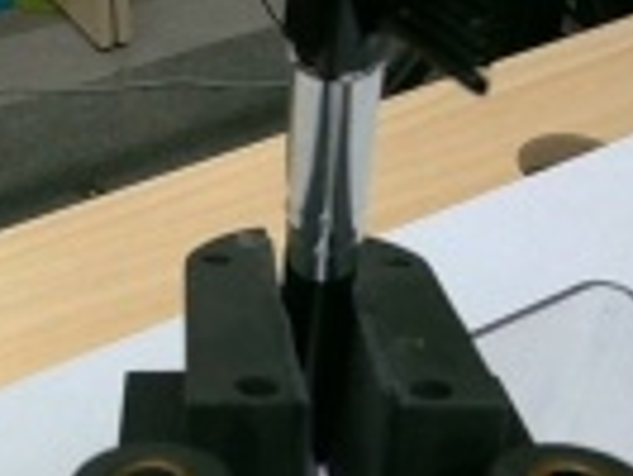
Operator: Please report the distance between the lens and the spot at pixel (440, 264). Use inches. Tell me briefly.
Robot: The spot at pixel (440, 264) is at a depth of 14.6 inches.
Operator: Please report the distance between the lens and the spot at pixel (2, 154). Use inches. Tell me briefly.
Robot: The spot at pixel (2, 154) is at a depth of 58.5 inches.
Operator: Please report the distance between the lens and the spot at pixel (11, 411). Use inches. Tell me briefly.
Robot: The spot at pixel (11, 411) is at a depth of 12.0 inches.
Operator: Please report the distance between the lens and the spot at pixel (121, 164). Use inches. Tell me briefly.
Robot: The spot at pixel (121, 164) is at a depth of 58.7 inches.
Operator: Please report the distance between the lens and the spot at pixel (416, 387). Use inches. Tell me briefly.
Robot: The spot at pixel (416, 387) is at a depth of 3.2 inches.
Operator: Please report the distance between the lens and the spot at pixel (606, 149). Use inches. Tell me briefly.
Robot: The spot at pixel (606, 149) is at a depth of 17.0 inches.
